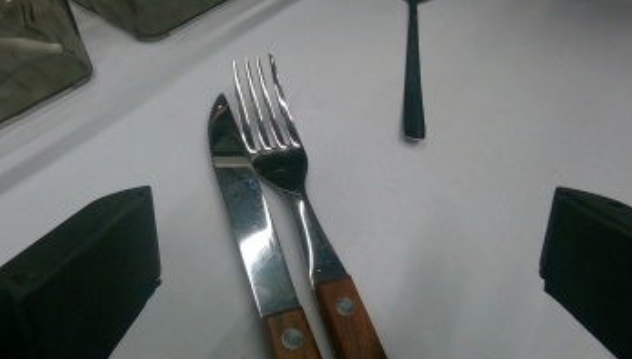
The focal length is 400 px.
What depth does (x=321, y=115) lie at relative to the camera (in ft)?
0.62

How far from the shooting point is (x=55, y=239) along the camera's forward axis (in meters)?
0.06

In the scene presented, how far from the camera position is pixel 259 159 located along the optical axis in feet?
0.54

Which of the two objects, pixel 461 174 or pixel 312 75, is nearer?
pixel 461 174

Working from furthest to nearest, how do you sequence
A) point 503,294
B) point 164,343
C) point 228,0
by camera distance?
point 228,0 > point 503,294 > point 164,343

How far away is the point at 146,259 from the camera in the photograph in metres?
0.08

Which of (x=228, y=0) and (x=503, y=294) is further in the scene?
(x=228, y=0)

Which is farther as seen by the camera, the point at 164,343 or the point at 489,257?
the point at 489,257

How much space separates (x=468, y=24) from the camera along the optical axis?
10.04 inches

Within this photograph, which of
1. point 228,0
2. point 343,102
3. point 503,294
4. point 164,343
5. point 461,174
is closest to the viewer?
point 164,343

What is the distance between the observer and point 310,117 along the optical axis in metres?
0.19

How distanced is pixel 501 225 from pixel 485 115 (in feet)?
0.22

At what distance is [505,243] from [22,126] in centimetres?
20.6

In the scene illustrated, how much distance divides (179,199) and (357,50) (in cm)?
13.3

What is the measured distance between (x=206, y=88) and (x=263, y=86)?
3.1cm

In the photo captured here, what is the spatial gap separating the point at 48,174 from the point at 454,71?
0.20 m

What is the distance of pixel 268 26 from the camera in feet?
0.76

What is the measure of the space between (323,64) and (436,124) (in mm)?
68

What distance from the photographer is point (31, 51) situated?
15.8 cm

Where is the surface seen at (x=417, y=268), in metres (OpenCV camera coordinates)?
(0.037, 0.033, 0.146)

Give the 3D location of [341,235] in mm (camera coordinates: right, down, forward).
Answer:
(10, 21, 150)

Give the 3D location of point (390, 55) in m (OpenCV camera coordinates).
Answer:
(0.043, -0.071, 0.226)

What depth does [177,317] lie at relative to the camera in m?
0.13
